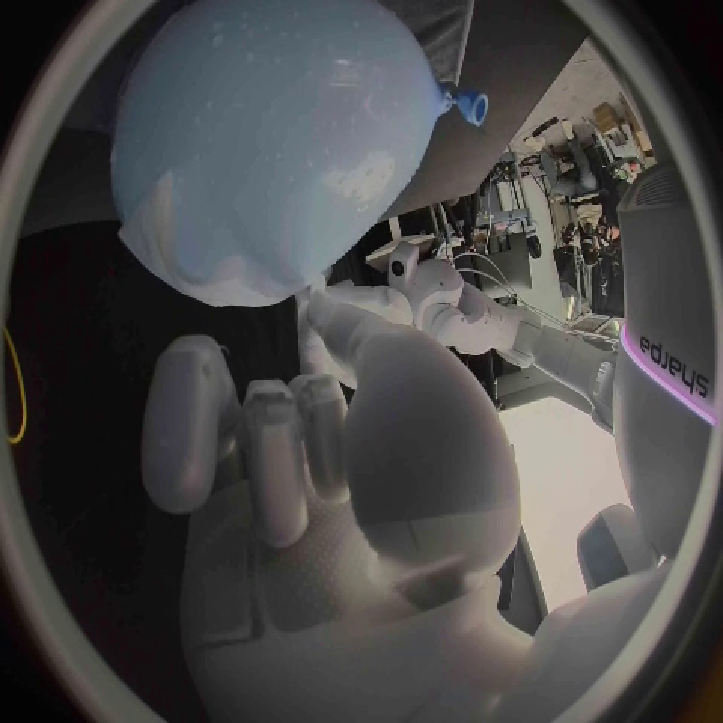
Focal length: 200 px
measured depth of the spot at 515,244	1077 millimetres
